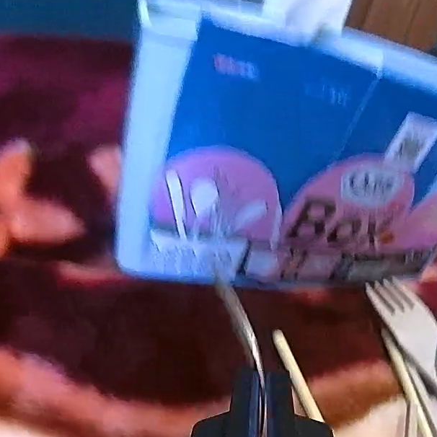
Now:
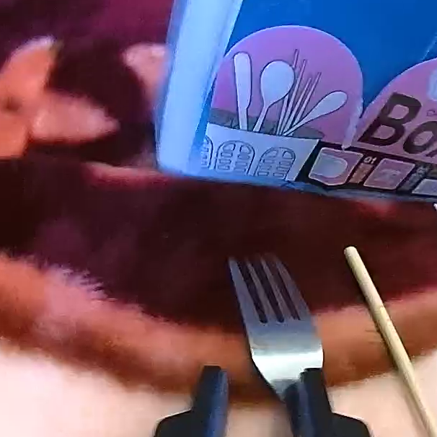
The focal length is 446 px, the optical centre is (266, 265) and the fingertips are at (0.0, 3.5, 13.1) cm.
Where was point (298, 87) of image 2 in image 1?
[223, 199]
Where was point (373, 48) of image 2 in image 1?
[285, 160]
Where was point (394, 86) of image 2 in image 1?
[307, 192]
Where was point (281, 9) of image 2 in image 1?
[202, 134]
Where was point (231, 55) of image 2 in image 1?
[163, 174]
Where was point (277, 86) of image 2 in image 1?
[205, 199]
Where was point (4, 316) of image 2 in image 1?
out of view
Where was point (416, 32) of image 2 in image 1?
[322, 142]
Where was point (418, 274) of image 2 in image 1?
[345, 353]
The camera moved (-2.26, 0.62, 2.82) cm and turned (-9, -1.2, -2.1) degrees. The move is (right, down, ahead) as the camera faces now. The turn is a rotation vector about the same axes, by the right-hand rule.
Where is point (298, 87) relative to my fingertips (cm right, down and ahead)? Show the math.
In image 1: (223, 199)
Lens distortion: noticeable, but triangulation still works here
With the camera's turn undone = (223, 199) rotated by (9, 1.2, 2.1) degrees = (235, 124)
Disparity in x = 235 − 298 = -63 px
Pixels from centre = 235 − 266 = -31 px
Depth = (focal length × move right − pixels from centre × move ahead) ÷ disparity = (446 × (-2.26) − (-31) × 2.82) ÷ (-63) = (-1007.96 − (-87.42)) ÷ (-63) = -920.54 ÷ (-63) = 14.6 cm
Right of the camera ≈ 1.1 cm
Down from the camera ≈ -6.2 cm
From the fingertips = (right, down, depth) − fingertips = (1.1, -6.2, 14.6) − (0.0, 3.5, 13.1) = (1.1, -9.7, 1.5) cm
Is that point where the fingertips would close? no
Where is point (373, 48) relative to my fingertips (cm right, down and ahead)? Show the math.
In image 1: (285, 160)
Lens distortion: too large to triangulate
Depth ≈ 13.1 cm
Right of the camera ≈ 3.5 cm
Down from the camera ≈ -7.1 cm
From the fingertips = (right, down, depth) − fingertips = (3.5, -7.1, 13.1) − (0.0, 3.5, 13.1) = (3.5, -10.6, 0.0) cm
Is that point where the fingertips would close? no
